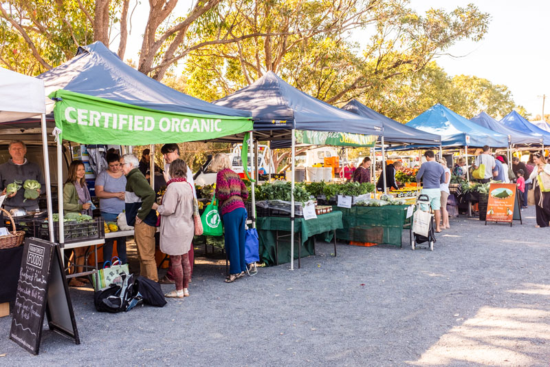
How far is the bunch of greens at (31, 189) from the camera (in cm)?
597.3
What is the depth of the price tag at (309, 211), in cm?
760.5
